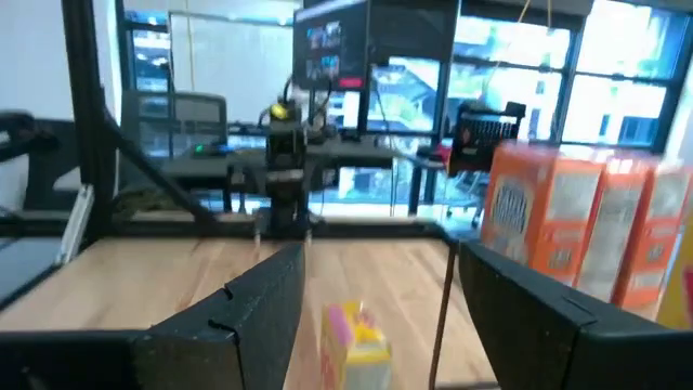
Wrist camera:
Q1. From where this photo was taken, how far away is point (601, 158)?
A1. 25.8 cm

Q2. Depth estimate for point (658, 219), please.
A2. 27.0 cm

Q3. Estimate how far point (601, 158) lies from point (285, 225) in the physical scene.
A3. 62.2 cm

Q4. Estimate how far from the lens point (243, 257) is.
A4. 67.1 cm

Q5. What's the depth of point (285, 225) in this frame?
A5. 77.4 cm

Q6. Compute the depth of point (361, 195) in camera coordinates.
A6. 364.6 cm

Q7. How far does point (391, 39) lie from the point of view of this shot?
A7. 367.1 cm

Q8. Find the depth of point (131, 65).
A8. 328.0 cm

